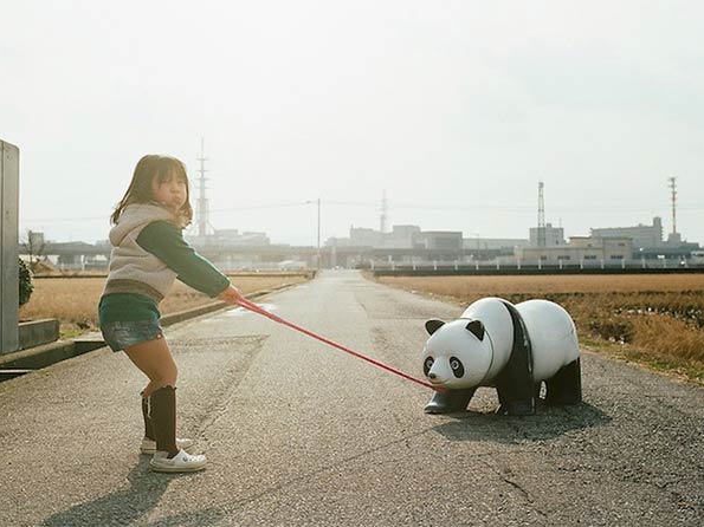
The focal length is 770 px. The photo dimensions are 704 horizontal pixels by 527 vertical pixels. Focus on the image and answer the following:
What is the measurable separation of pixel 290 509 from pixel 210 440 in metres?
1.61

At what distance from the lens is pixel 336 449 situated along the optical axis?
4.64m

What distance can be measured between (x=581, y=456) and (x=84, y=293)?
2313 cm

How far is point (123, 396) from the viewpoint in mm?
6659

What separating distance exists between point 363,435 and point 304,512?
5.46ft

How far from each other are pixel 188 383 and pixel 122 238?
11.2 ft

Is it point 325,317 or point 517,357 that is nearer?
point 517,357

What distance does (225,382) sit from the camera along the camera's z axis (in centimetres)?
747

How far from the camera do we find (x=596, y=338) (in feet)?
42.8

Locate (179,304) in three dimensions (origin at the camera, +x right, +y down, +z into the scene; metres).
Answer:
(-4.67, 1.10, 20.68)

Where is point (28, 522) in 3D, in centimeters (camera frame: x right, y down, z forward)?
(-138, 111, 326)

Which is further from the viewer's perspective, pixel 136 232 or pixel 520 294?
pixel 520 294

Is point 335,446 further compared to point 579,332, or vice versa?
point 579,332

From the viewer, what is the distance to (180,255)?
412 cm

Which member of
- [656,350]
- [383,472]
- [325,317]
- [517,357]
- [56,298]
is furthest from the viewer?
[56,298]

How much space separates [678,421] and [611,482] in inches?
73.7

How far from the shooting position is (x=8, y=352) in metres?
8.73

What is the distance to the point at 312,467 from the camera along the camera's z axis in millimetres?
4207

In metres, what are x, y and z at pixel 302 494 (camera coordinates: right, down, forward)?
(-0.24, 1.11, 3.67)

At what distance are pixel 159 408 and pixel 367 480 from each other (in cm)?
120

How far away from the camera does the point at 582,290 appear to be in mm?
35821

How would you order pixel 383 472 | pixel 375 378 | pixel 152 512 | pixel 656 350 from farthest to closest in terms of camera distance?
pixel 656 350, pixel 375 378, pixel 383 472, pixel 152 512

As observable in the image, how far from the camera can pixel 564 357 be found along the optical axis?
6.09m
